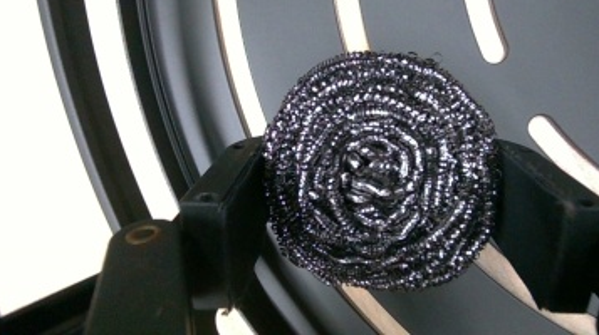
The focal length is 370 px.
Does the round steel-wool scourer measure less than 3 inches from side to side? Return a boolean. true
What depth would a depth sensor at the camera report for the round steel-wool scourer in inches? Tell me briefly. Roughly 2.7 inches from the viewpoint.
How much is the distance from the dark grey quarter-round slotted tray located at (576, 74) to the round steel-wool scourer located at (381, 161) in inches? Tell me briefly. That's roughly 3.3 inches.
